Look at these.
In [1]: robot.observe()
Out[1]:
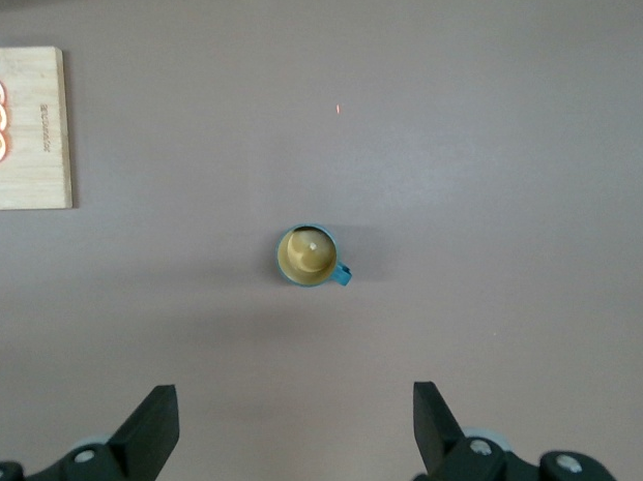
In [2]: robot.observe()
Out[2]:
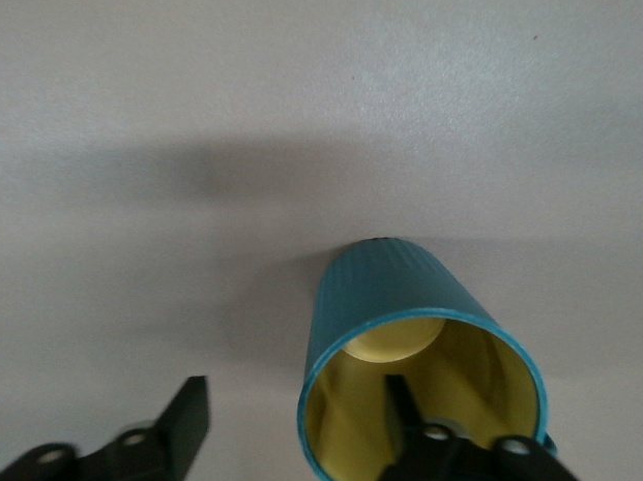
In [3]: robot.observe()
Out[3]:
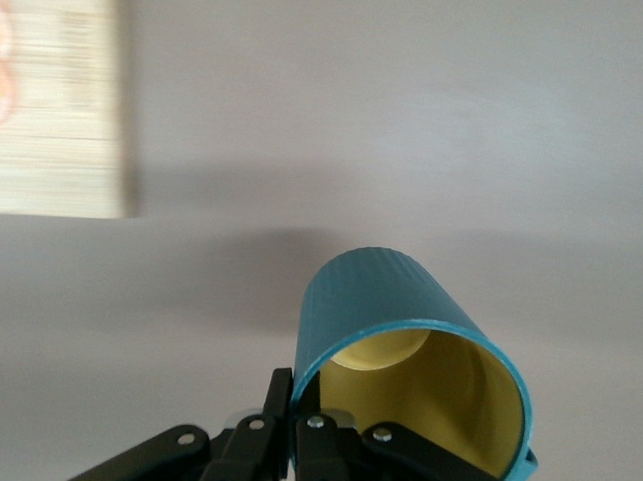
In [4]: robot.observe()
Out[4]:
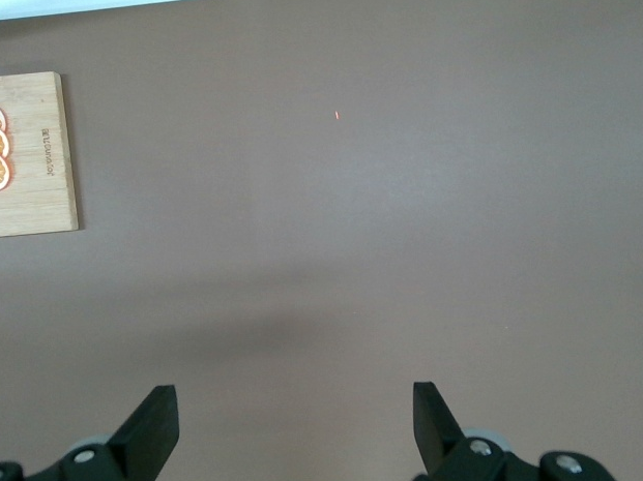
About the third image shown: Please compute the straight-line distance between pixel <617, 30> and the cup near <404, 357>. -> ~285mm
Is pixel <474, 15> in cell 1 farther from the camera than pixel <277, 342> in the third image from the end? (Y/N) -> Y
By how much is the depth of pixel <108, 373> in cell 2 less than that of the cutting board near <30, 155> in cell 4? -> 366mm
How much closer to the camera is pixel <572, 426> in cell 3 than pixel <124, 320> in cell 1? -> 272mm
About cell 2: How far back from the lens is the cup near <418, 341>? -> ~219mm
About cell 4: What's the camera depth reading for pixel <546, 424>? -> ~615mm
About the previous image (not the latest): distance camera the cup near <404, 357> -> ~222mm
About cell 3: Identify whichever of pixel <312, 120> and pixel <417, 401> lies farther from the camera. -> Pixel <312, 120>
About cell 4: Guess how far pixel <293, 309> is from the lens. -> ~618mm
